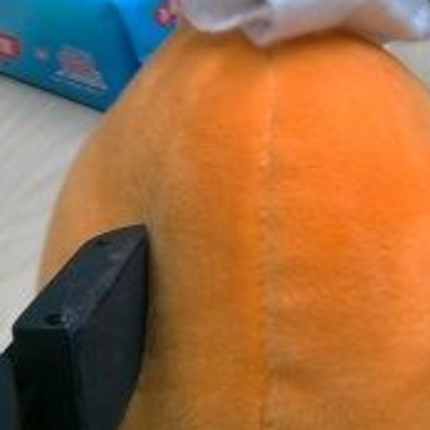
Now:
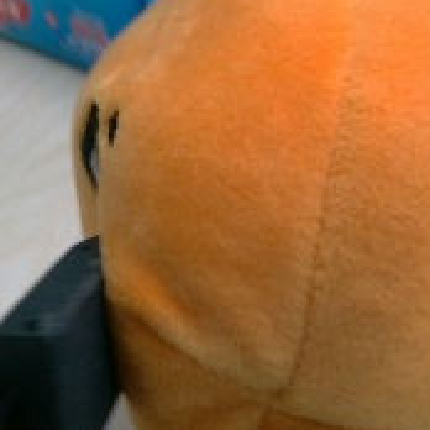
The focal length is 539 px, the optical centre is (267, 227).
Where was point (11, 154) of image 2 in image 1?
[8, 182]
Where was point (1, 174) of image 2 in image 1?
[0, 201]
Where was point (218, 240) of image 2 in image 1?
[193, 252]
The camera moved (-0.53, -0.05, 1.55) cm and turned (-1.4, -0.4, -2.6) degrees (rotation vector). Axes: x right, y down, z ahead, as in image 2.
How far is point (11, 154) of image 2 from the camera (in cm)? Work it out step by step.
Same point in image 1: (8, 182)
Lens distortion: small
Corrected for the turn = (8, 182) rotated by (1.4, 0.4, 2.6) degrees = (15, 157)
Parallax in x = 15 − 11 = 4 px, too small to triangulate
Estimated depth ≈ 22.5 cm
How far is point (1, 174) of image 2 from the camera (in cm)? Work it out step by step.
Same point in image 1: (0, 201)
Lens distortion: small
Corrected for the turn = (0, 201) rotated by (1.4, 0.4, 2.6) degrees = (6, 176)
Parallax in x = 6 − 1 = 5 px, too small to triangulate
Estimated depth ≈ 21.6 cm
